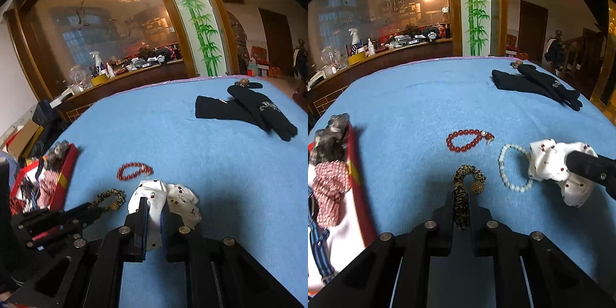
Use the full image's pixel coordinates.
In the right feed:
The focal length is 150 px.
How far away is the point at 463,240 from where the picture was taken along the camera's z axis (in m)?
0.117

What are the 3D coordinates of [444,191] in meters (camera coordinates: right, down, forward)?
(-0.019, 0.040, 0.152)

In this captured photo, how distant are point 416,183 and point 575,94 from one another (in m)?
0.372

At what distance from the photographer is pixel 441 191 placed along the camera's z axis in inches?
5.96

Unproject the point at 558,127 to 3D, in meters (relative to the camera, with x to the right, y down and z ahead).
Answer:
(0.178, -0.051, 0.224)

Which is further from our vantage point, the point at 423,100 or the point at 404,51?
the point at 404,51

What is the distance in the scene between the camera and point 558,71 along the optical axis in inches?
82.92

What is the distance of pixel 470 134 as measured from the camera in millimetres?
207

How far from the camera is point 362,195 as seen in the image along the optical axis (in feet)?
0.462

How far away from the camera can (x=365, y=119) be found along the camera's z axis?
250mm

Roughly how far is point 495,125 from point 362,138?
0.749ft

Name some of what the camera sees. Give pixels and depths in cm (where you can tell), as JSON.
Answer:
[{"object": "red box", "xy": [355, 165], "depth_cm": 15.9}, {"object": "red bead bracelet", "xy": [470, 140]}, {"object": "pearl bracelet", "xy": [510, 165]}, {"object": "leopard-print scrunchie", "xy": [465, 187]}, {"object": "blue cloth", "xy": [415, 106], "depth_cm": 26.4}]

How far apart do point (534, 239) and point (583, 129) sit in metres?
0.286

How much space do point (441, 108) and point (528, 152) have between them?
170 mm

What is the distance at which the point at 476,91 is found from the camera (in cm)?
30.2

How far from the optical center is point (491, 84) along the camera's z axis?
1.088 ft

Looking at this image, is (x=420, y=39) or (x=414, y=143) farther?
(x=420, y=39)

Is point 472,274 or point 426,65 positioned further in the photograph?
point 426,65
